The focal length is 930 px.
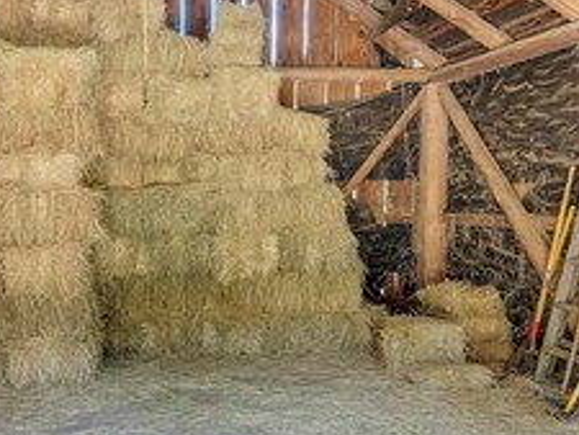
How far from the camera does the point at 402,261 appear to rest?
10885 mm

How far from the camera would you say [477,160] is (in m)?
9.36

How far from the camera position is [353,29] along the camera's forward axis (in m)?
10.9

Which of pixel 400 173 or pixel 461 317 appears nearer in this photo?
pixel 461 317

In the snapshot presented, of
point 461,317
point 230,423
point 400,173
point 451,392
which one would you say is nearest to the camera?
point 230,423

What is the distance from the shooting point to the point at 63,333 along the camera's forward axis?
694 centimetres

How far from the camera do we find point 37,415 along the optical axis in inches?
241

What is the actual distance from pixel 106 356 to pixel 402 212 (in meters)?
4.21

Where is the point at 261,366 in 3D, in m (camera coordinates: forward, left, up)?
(7.98, 0.26, -1.26)

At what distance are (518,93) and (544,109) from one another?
0.45m

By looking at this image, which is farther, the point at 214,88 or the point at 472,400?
the point at 214,88

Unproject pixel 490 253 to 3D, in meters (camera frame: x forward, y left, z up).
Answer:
(9.50, -1.89, -0.34)

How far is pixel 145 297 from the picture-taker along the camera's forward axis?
823cm

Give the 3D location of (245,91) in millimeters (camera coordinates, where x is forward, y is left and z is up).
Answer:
(8532, 412, 1152)

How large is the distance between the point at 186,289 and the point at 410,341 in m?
1.96

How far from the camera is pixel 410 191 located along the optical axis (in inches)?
424

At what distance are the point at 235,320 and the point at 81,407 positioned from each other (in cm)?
226

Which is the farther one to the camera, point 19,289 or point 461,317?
point 461,317

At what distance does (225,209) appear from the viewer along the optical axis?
8437 millimetres

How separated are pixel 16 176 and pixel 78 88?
84 cm

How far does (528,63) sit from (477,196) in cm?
160

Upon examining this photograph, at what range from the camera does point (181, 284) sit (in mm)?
8343

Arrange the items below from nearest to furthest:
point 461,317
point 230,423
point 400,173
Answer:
point 230,423, point 461,317, point 400,173
